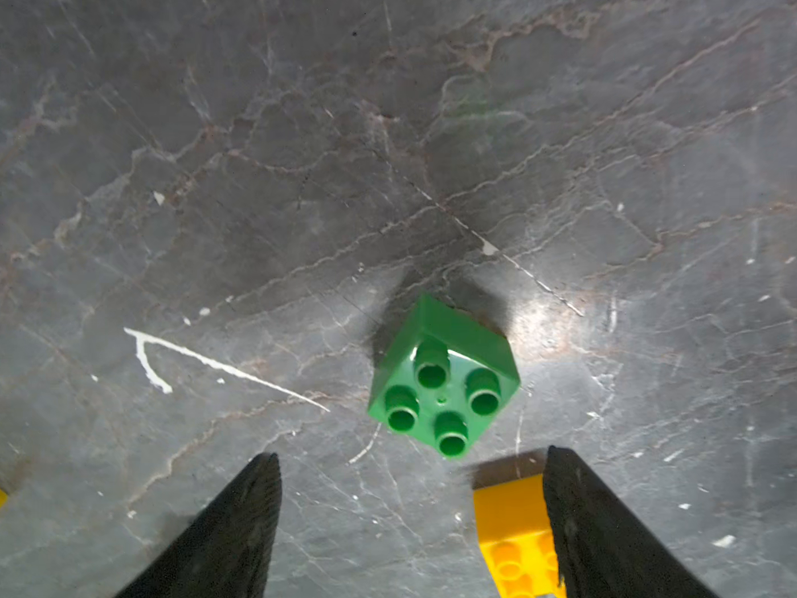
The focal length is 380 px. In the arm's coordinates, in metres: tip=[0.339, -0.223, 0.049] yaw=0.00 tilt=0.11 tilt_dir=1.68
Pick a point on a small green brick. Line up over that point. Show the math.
Small green brick: at (446, 377)
Where the gripper would land: (414, 438)
Offset right in the picture ≈ 0.008 m
Offset up in the picture ≈ 0.021 m
Picture right, in the arm's axes = (cos(yaw), sin(yaw)) = (cos(0.00), sin(0.00)) = (1.000, 0.000)
Picture up, in the arm's axes = (-sin(yaw), cos(yaw)) = (0.000, 1.000)
Move = offset right × picture right + offset up × picture up = 0.008 × (1.000, 0.000) + 0.021 × (0.000, 1.000) = (0.008, 0.021) m
Target = tip + move = (0.339, -0.223) + (0.008, 0.021) = (0.347, -0.202) m
Distance to move = √(0.008² + 0.021²) = 0.022 m
Lined up already (within 0.02 m)? 0.022 ≥ 0.02, so no
